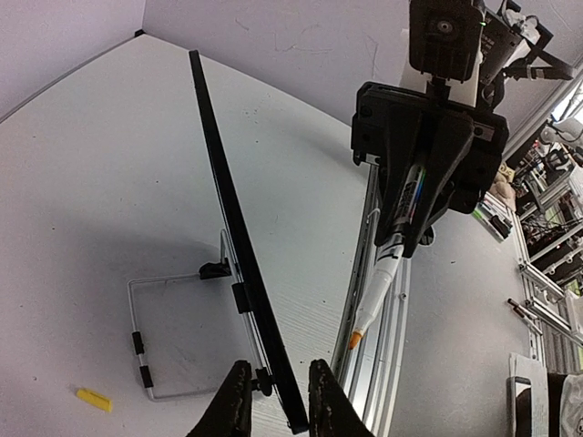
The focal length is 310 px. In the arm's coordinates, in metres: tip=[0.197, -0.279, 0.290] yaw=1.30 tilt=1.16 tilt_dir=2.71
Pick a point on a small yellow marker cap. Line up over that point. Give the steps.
Small yellow marker cap: pixel (87, 395)
Going straight down, the gripper lands at: (284, 369)
Gap right in the picture ~ -0.132 m
Gap up in the picture ~ -0.014 m
Picture right, in the arm's axes = (cos(yaw), sin(yaw)) = (cos(1.30), sin(1.30)) = (0.267, 0.964)
Picture up, in the arm's axes = (-sin(yaw), cos(yaw)) = (-0.964, 0.267)
Move = gap right * picture right + gap up * picture up = -0.132 * (0.267, 0.964) + (-0.014) * (-0.964, 0.267) = (-0.022, -0.131) m
Goal = tip + move = (0.197, -0.279) + (-0.022, -0.131) = (0.175, -0.410) m
Distance to move = sqrt((-0.022)**2 + (-0.131)**2) = 0.133 m
Lined up already (within 0.02 m)? 0.133 >= 0.02, so no
